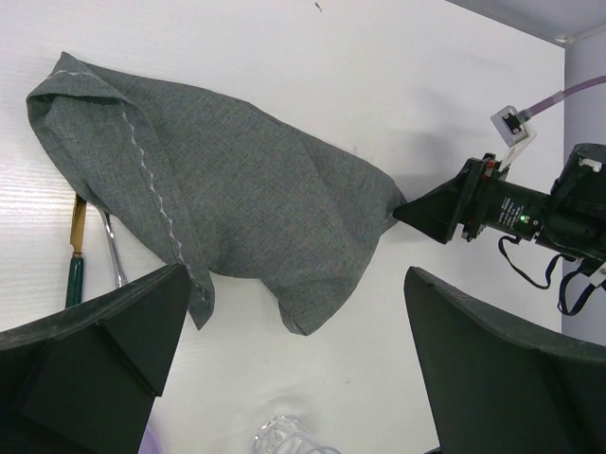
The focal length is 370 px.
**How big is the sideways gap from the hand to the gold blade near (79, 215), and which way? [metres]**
left 0.20

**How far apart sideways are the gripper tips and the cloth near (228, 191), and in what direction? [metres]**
left 0.07

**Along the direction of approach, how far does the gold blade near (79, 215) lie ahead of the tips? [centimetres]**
14

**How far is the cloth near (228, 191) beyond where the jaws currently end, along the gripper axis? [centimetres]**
19

